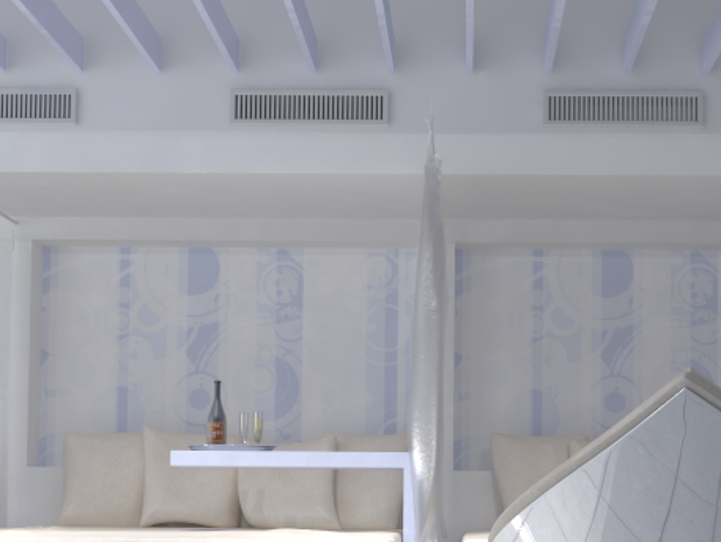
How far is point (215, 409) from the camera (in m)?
6.157
